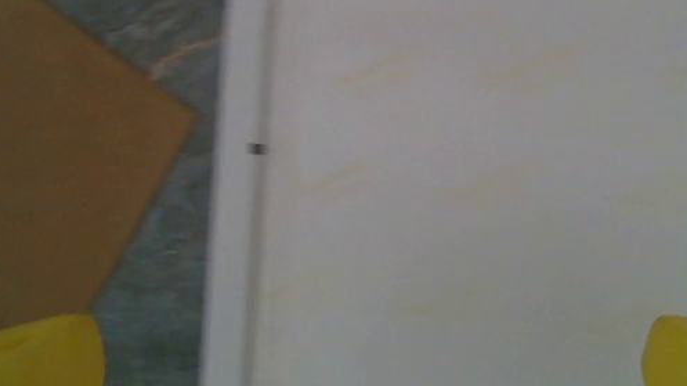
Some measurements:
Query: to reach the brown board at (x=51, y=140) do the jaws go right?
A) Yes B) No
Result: B)
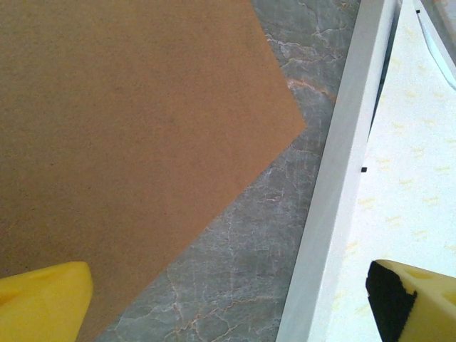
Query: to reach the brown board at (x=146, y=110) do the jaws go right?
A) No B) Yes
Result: A)
